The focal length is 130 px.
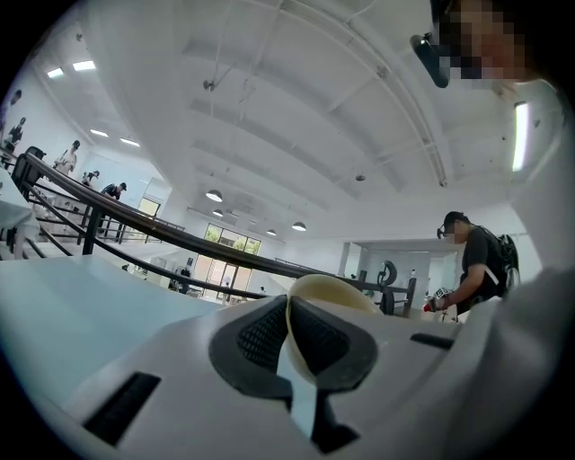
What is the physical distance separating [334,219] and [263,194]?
10.065ft

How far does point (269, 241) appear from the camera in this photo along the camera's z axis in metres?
6.95

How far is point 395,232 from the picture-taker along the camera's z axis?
3.14 m

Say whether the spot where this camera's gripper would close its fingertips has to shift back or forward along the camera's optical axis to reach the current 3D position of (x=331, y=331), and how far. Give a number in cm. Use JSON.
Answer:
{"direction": "back", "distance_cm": 4.7}

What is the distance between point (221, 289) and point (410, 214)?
428.9 centimetres

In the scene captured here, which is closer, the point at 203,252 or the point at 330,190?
the point at 203,252

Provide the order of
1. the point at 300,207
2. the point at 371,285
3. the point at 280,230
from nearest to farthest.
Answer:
the point at 371,285, the point at 300,207, the point at 280,230

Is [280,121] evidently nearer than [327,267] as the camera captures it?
Yes

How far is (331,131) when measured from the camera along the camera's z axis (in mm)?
2424

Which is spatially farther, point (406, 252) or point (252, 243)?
point (252, 243)

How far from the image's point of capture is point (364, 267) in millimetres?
5173

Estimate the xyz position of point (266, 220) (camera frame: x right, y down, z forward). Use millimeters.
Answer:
(-1023, -464, 6833)

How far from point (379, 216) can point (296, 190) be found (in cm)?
294.3

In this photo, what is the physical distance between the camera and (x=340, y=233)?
482.5 cm

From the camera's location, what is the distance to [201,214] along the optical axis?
5952 mm

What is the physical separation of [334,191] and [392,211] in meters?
1.95

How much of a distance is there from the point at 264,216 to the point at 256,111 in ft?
15.72

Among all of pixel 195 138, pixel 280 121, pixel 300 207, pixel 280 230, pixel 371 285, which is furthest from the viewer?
pixel 280 230

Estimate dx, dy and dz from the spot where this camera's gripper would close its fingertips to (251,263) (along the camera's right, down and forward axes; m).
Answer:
(-0.212, 0.143, 0.647)

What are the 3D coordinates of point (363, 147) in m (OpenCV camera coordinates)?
(1.625, -1.736, 2.396)

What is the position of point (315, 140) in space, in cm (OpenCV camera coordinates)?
(67.9, -207.3, 279.1)

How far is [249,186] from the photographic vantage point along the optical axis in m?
5.27

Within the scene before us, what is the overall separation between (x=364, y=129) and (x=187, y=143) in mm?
4648

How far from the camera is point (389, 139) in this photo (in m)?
2.04

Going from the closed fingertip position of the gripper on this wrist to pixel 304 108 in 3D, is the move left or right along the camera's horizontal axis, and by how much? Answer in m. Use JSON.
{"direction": "right", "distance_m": 0.323}

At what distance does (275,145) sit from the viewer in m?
3.08

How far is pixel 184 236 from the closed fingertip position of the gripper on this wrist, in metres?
0.73
